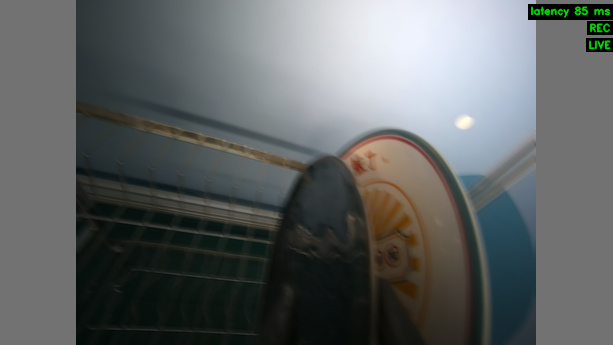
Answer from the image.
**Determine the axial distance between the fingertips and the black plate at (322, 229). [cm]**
Approx. 3.4 cm

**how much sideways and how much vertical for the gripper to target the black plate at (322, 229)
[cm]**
Left by 0.5 cm and up by 0.8 cm

